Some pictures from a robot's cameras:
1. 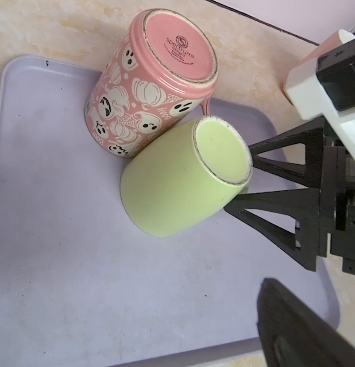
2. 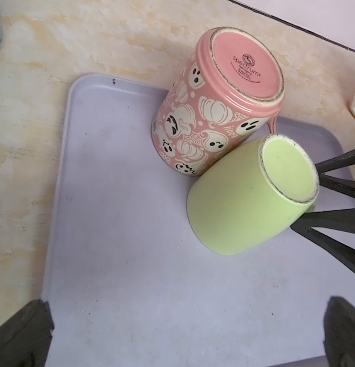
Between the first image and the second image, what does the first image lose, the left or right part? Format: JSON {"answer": "left"}
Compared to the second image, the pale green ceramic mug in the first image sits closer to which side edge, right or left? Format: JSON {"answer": "left"}
